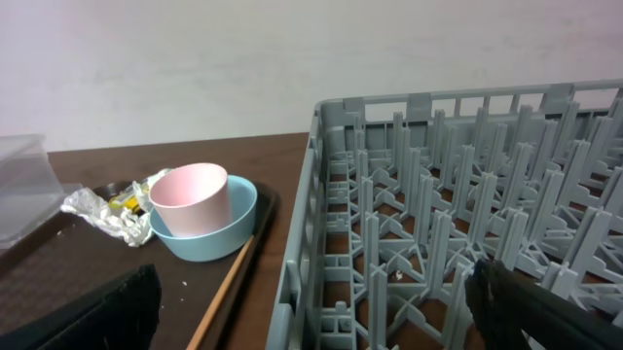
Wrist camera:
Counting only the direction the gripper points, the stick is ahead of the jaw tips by 119 mm.
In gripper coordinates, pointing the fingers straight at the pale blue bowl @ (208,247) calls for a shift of 100 mm left and 125 mm down.
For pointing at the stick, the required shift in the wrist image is down.
